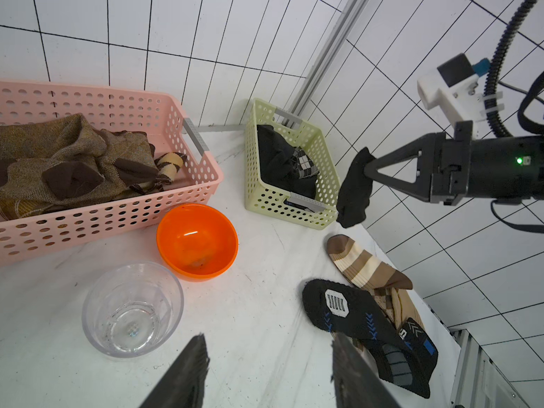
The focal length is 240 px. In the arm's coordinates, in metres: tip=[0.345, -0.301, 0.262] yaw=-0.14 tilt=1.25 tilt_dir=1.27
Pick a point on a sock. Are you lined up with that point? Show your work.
Sock: pixel (341, 308)
Where the gripper would land, going straight down: (163, 403)
Error right in the image ≈ 0.273 m
Error up in the image ≈ 0.139 m
Image right, in the arm's axes = (cos(yaw), sin(yaw)) = (cos(-0.14), sin(-0.14)) = (0.990, -0.140)
Image up, in the arm's axes = (-sin(yaw), cos(yaw)) = (0.140, 0.990)
Move = error right × image right + error up × image up = 0.273 × (0.990, -0.140) + 0.139 × (0.140, 0.990) = (0.290, 0.099) m
New position = tip + move = (0.345, -0.301) + (0.290, 0.099) = (0.635, -0.202) m
Length of the move = √(0.290² + 0.099²) = 0.306 m
Lined up (within 0.02 m)? 0.306 ≥ 0.02, so no
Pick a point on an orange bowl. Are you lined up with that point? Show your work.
Orange bowl: pixel (197, 236)
Where the gripper would land, going straight down: (163, 403)
Error right in the image ≈ -0.004 m
Error up in the image ≈ 0.191 m
Image right, in the arm's axes = (cos(yaw), sin(yaw)) = (cos(-0.14), sin(-0.14)) = (0.990, -0.140)
Image up, in the arm's axes = (-sin(yaw), cos(yaw)) = (0.140, 0.990)
Move = error right × image right + error up × image up = -0.004 × (0.990, -0.140) + 0.191 × (0.140, 0.990) = (0.023, 0.190) m
New position = tip + move = (0.345, -0.301) + (0.023, 0.190) = (0.368, -0.111) m
Length of the move = √(0.023² + 0.190²) = 0.191 m
Lined up (within 0.02 m)? 0.191 ≥ 0.02, so no
